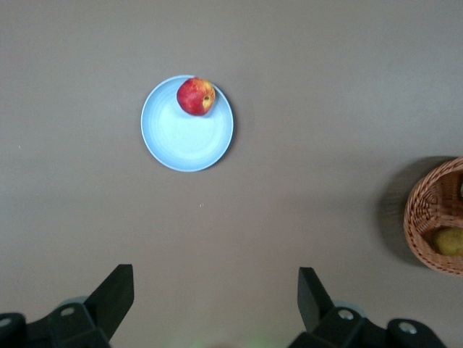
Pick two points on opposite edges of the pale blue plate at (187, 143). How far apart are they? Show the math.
Physical span ≈ 19.8 cm
Edge pixels: (143, 106), (229, 142)
Span in the image = √((229 − 143)² + (142 − 106)²) = 93 px
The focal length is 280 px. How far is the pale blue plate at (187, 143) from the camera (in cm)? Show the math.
Distance = focal length × physical span / span in the image = 280 × 19.8 / 93 = 59.6 cm
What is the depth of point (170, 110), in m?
0.608
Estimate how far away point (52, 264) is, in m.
0.705
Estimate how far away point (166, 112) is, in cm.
60.9
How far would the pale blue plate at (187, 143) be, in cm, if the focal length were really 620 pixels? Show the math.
Distance = focal length × physical span / span in the image = 620 × 19.8 / 93 = 132.0 cm
